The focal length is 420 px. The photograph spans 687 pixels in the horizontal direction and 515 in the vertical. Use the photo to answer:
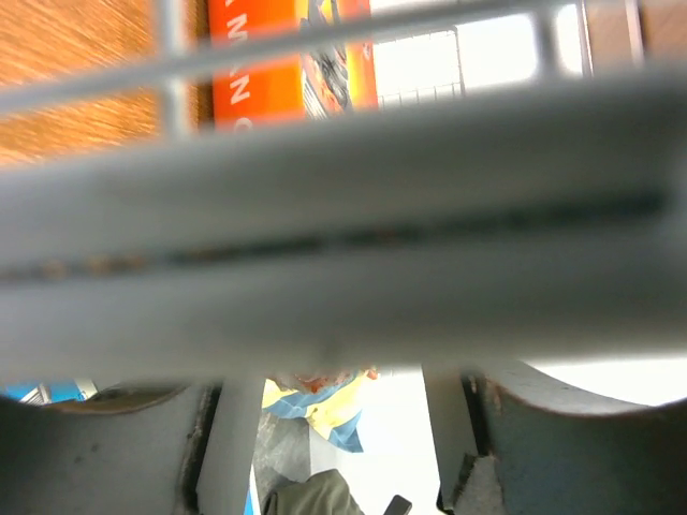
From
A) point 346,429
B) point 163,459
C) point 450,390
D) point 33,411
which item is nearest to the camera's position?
point 33,411

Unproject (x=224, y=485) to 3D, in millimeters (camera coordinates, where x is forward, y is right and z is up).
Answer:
(94, -28, -51)

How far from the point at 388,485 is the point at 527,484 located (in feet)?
2.880

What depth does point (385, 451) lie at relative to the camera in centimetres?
84.3

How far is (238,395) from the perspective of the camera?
104 millimetres

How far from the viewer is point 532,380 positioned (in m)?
0.079

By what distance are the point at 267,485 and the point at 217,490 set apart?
636mm

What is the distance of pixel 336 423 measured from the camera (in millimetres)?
760

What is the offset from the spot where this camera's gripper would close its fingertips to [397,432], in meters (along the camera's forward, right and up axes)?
(0.693, 0.098, -0.331)

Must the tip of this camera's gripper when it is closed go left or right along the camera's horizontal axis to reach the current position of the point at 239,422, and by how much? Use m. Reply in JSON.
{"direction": "left", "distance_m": 0.026}

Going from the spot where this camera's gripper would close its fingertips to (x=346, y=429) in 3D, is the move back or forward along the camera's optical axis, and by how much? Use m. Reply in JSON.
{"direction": "forward", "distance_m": 0.648}

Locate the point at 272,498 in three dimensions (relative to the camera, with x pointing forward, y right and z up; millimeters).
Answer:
(641, -119, -368)

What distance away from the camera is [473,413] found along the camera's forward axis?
8.4 centimetres

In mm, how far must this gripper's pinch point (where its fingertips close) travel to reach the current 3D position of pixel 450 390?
55

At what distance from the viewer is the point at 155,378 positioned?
0.066 m

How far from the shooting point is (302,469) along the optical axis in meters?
0.784

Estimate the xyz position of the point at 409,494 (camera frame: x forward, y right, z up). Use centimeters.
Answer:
(82.2, 11.8, -46.3)

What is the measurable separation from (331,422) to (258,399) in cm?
67.2

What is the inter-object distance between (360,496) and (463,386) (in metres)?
0.875

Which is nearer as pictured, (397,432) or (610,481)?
(610,481)

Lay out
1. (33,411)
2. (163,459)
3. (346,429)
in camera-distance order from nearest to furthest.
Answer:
(33,411), (163,459), (346,429)

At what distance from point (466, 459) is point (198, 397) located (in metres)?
0.058

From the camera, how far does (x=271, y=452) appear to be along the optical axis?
2.175 ft

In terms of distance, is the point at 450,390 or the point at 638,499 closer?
the point at 638,499

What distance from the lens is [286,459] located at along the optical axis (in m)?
0.716

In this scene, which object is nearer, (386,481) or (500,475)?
(500,475)

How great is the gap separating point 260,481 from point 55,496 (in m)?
0.657
